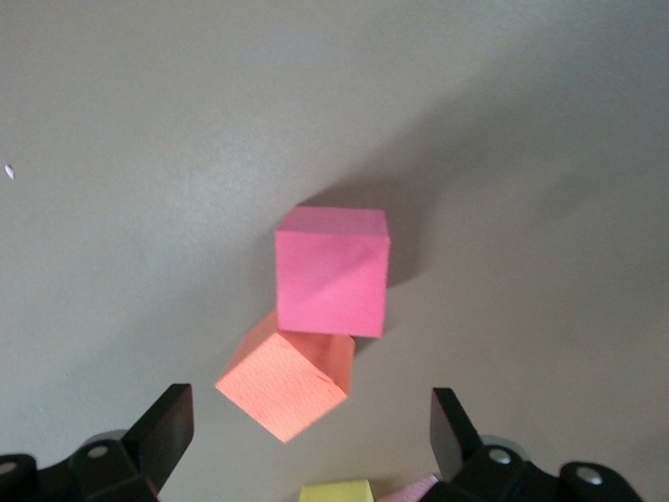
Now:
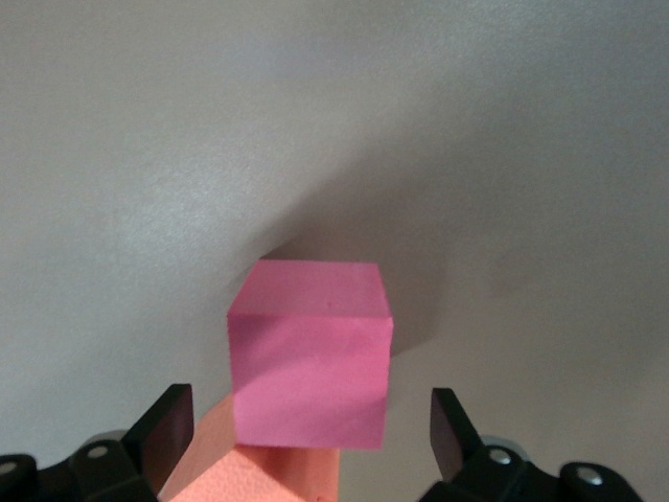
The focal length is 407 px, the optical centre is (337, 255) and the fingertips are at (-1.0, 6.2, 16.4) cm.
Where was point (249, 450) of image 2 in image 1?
[287, 334]
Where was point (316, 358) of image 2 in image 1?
[336, 265]
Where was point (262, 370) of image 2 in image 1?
[298, 274]
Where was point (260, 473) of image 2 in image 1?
[294, 351]
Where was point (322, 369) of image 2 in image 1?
[340, 274]
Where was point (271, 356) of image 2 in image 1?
[305, 263]
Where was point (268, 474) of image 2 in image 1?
[299, 353]
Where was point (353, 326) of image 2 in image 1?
[362, 242]
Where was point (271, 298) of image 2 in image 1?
[305, 225]
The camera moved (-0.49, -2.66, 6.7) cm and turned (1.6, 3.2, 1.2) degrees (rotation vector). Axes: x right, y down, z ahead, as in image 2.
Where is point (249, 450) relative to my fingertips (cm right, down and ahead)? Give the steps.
In image 1: (287, 334)
Lens distortion: small
Corrected for the turn = (287, 334) rotated by (-1.6, -3.2, -1.2) degrees = (265, 348)
Parallax in y = 348 - 450 = -102 px
Pixels from centre = 348 - 255 = 93 px
Depth = (focal length * move down - pixels from centre * move ahead) / parallax = (407 * (-2.66) - 93 * 6.7) / (-102) = (-1082.62 - 623.1) / (-102) = -1705.72 / (-102) = 16.7 cm
Right of the camera = (x - centre x) * depth / focal length = (249 - 337) * 16.7 / 407 = -3.6 cm
Down from the camera = (y - centre y) * depth / focal length = (450 - 255) * 16.7 / 407 = 8.0 cm
From the fingertips = (right, down, depth) - fingertips = (-3.6, 8.0, 16.7) - (-1.0, 6.2, 16.4) = (-2.6, 1.8, 0.3) cm
Between the fingers? no
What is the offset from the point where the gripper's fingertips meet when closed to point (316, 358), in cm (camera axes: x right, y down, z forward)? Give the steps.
In image 1: (336, 265)
Lens distortion: small
Corrected for the turn = (336, 265) rotated by (-1.6, -3.2, -1.2) degrees = (314, 277)
Parallax in y = 277 - 358 = -81 px
Pixels from centre = 277 - 255 = 22 px
Depth = (focal length * move down - pixels from centre * move ahead) / parallax = (407 * (-2.66) - 22 * 6.7) / (-81) = (-1082.62 - 147.4) / (-81) = -1230.02 / (-81) = 15.2 cm
Right of the camera = (x - centre x) * depth / focal length = (316 - 337) * 15.2 / 407 = -0.8 cm
Down from the camera = (y - centre y) * depth / focal length = (358 - 255) * 15.2 / 407 = 3.8 cm
From the fingertips = (right, down, depth) - fingertips = (-0.8, 3.8, 15.2) - (-1.0, 6.2, 16.4) = (0.2, -2.4, -1.2) cm
Between the fingers? no
